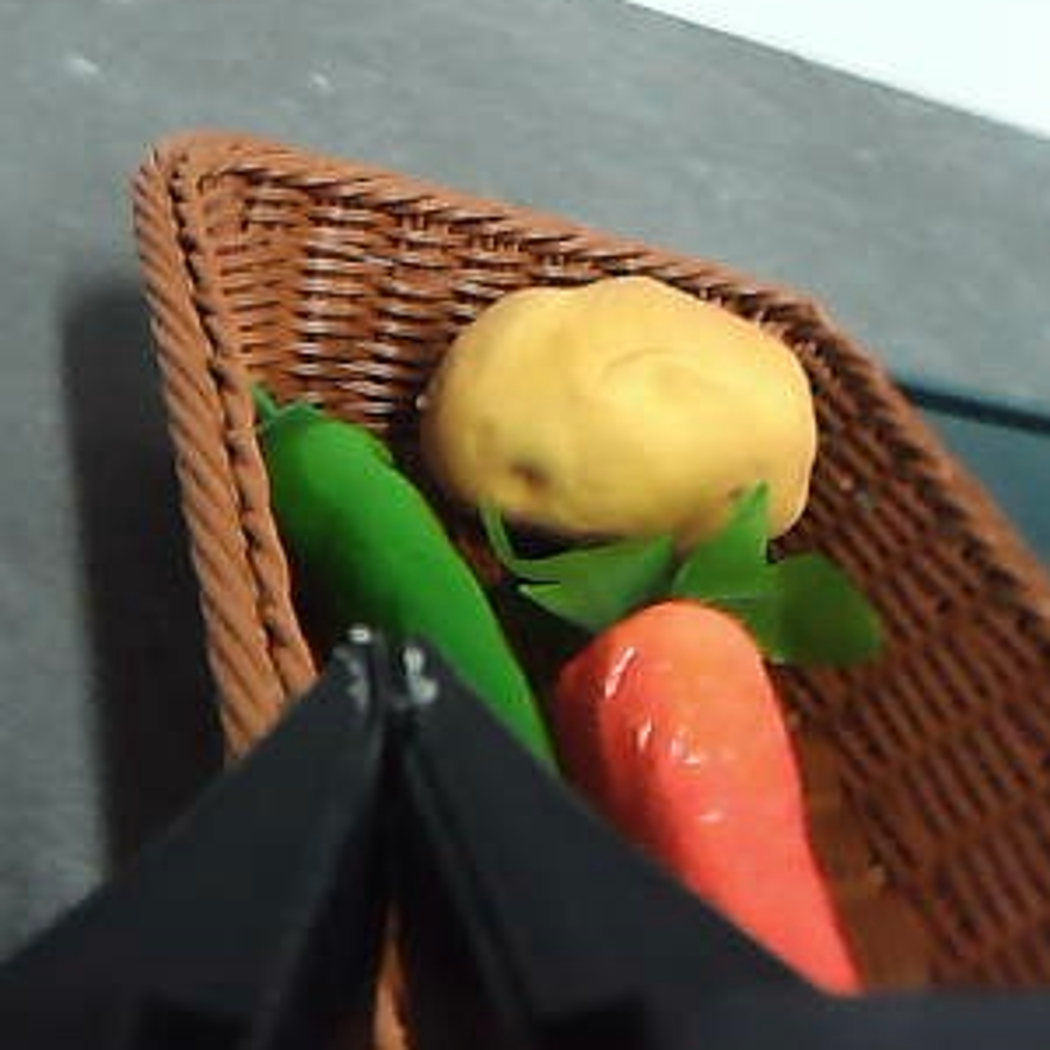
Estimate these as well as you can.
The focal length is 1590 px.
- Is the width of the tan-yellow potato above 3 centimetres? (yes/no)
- yes
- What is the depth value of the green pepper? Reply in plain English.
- Roughly 30.0 centimetres from the viewpoint.
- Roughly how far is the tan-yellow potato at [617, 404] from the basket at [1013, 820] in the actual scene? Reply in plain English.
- 11.3 centimetres or so.
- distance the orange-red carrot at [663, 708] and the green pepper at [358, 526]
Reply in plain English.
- Close to 6.5 centimetres.
